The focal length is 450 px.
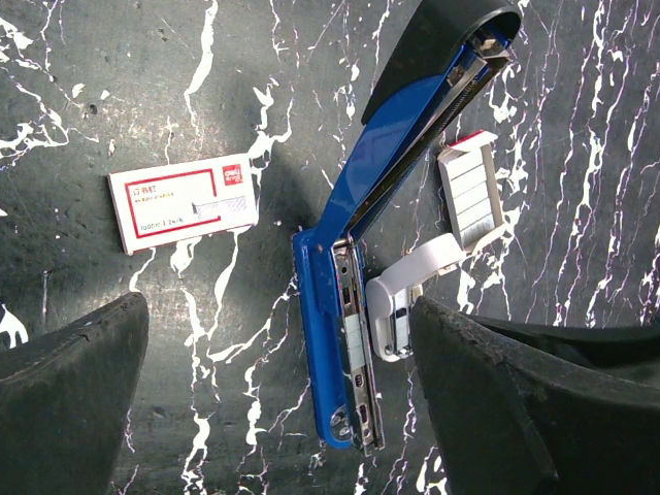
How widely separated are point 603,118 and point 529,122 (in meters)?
0.100

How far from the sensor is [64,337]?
0.314ft

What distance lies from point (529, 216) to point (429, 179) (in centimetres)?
11.7

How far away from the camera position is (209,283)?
0.792 ft

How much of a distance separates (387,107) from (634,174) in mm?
388

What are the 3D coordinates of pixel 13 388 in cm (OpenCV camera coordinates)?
(-5.4, 2.4, 7.0)

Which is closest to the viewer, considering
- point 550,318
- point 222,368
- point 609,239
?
point 222,368

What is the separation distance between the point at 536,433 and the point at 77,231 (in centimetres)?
20.2

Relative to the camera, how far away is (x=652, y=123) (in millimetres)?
458

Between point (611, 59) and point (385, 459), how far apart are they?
38.3 centimetres

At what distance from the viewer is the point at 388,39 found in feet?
0.916

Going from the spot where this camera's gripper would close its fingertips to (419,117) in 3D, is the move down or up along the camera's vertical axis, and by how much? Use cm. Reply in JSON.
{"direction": "up", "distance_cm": 6.7}

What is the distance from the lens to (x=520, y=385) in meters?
0.084

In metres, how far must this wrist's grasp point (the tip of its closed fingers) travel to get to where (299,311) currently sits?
0.130

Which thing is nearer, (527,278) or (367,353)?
(367,353)

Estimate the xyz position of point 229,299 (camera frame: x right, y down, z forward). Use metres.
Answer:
(-0.057, 0.030, 0.249)

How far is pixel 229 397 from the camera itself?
0.259 meters

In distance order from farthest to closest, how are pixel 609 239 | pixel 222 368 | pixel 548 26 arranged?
pixel 609 239
pixel 548 26
pixel 222 368

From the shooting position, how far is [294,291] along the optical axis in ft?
0.891

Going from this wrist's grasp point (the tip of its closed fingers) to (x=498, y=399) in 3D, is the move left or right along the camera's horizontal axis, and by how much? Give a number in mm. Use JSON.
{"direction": "right", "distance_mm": 51}

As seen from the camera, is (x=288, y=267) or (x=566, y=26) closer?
(x=288, y=267)

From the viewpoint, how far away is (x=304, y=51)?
250 millimetres

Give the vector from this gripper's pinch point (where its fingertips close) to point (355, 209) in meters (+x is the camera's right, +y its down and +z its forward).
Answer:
(0.029, -0.037, 0.067)

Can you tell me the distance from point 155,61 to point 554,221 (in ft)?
1.122

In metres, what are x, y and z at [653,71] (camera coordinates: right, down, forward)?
(0.298, -0.163, 0.444)

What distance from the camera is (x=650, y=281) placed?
510mm

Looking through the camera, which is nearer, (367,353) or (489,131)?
(367,353)
